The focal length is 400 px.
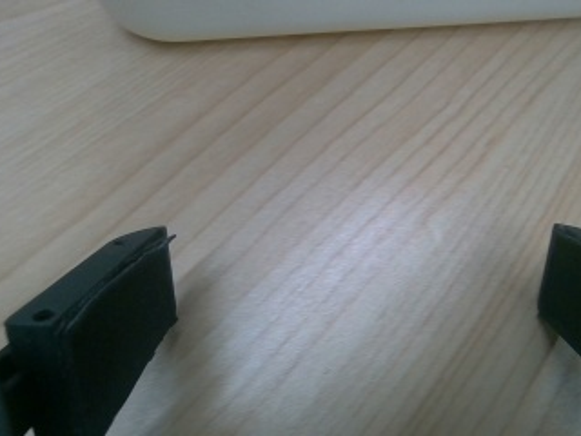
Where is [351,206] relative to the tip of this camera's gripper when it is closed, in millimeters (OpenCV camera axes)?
(1, -11, 0)

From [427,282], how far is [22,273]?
111 mm

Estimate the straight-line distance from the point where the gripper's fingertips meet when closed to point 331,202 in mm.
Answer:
13

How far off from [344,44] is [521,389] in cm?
12.0

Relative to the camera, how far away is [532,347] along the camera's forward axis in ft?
0.301

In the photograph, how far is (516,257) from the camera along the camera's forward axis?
102 mm

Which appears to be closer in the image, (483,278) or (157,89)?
(483,278)

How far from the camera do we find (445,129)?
0.397 ft

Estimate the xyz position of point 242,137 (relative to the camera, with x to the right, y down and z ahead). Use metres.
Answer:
(-0.015, -0.026, 0.127)

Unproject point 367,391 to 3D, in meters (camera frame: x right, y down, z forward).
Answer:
(0.018, 0.041, 0.091)

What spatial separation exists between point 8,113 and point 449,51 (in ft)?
0.505

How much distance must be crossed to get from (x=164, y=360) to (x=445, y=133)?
4.06 inches

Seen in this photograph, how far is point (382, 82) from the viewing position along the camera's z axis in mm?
131

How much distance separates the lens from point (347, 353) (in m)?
0.096

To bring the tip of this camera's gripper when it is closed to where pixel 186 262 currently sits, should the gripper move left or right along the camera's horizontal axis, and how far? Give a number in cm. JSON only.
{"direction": "left", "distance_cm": 4.5}

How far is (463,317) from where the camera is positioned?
96 mm

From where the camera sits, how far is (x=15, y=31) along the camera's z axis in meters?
0.158

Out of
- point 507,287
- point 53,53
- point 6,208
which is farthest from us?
point 53,53

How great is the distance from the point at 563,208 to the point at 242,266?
9.2cm

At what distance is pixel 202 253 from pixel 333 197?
4.0cm

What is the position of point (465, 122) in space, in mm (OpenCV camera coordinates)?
(56, -30, 122)

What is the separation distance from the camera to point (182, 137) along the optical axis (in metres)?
0.129

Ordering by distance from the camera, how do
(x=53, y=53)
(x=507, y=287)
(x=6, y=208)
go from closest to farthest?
(x=507, y=287)
(x=6, y=208)
(x=53, y=53)

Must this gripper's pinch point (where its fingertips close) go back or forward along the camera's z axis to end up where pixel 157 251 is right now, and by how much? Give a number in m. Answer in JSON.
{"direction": "back", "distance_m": 0.033}

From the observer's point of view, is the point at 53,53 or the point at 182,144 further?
the point at 53,53

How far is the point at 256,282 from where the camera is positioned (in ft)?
0.347

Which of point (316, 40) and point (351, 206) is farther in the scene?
point (316, 40)
